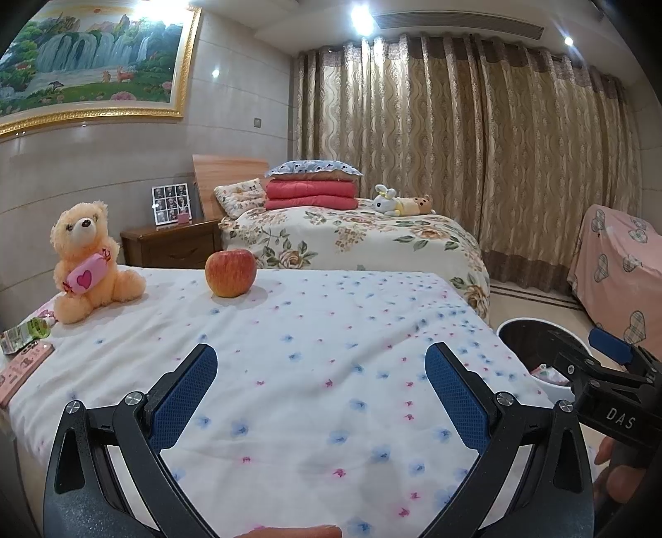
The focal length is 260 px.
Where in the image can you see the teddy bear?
(89, 260)

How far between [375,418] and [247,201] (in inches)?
67.87

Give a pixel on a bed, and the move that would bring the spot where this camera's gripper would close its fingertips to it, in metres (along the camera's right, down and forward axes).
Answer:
(314, 372), offset (-0.004, 0.067, 0.115)

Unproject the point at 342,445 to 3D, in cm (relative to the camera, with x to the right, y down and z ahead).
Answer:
(1.8, 13.2, 16.1)

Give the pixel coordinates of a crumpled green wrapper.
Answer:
(27, 335)

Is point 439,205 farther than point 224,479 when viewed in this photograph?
Yes

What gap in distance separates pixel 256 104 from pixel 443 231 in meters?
1.962

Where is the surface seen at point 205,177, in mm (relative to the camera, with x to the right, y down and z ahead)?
(-757, -633, 1519)

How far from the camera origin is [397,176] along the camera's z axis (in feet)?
6.631

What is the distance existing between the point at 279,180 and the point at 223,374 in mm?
1446

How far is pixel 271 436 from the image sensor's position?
0.555ft

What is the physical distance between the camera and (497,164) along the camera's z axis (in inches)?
59.24

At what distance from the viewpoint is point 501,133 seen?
1426 mm

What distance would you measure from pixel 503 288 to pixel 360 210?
132.3 centimetres

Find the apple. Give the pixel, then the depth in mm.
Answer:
(230, 272), 391 mm

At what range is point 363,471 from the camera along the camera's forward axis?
0.137 meters

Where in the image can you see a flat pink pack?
(22, 370)

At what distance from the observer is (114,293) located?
1.203 ft

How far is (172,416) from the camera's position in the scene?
0.066 metres

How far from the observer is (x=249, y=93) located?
1807 millimetres

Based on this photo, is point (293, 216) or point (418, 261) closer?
point (418, 261)

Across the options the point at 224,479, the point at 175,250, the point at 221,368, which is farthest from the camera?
the point at 175,250
